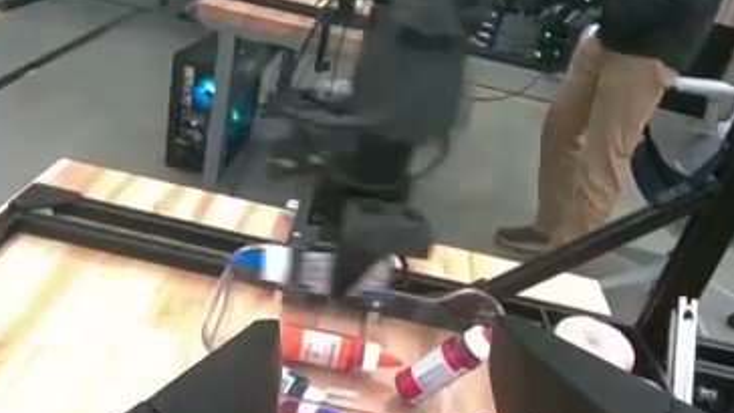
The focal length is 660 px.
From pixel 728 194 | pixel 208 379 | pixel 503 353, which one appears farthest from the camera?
pixel 728 194

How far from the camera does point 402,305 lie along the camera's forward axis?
73.6cm

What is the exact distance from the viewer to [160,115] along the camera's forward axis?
11.165 ft

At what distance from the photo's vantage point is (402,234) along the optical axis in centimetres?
40.5

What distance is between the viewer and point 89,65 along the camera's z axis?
3.878m

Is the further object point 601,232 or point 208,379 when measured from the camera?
point 601,232

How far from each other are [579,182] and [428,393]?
1628 mm

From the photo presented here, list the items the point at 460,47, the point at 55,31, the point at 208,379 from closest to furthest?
the point at 208,379, the point at 460,47, the point at 55,31

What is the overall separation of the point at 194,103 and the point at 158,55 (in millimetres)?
1844

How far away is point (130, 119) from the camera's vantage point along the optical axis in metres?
3.303

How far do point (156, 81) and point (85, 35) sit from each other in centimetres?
93.0

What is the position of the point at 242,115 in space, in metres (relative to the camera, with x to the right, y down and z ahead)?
(-0.504, -0.366, 2.635)

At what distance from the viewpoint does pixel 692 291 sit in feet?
2.303

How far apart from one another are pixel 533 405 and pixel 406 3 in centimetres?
32.2

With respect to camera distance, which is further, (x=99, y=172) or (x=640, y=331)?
(x=99, y=172)

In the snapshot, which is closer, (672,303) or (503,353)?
(503,353)

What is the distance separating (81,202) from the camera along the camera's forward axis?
78.5 cm

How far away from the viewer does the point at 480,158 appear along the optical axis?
3599 mm

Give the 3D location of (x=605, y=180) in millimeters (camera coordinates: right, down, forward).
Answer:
(732, -79, 2046)

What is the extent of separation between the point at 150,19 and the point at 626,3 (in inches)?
161.34

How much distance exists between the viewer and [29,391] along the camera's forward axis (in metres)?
0.537

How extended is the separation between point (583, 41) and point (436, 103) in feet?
5.889

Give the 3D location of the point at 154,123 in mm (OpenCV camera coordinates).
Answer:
(-1091, -422, 3307)
